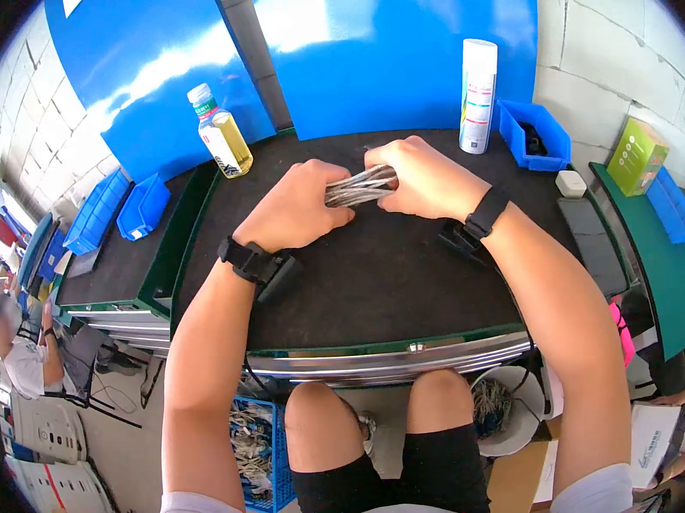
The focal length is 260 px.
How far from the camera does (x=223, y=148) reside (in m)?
0.43

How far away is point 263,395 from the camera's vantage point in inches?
35.18

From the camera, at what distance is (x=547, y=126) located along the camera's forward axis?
1.043ft

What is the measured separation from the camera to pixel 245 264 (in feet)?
0.79

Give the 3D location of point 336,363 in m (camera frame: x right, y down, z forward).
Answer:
(-0.012, 0.191, 0.444)

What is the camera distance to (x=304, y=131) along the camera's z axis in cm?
48.7

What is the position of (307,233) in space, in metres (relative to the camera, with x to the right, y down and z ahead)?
(-0.037, -0.024, 0.274)

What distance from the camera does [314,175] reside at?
26.8cm

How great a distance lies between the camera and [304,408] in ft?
1.50

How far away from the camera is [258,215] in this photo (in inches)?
10.14

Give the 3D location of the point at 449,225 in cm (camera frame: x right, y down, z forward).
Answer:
(12.0, -3.5, 27.7)

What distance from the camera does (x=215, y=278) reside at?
0.796 ft
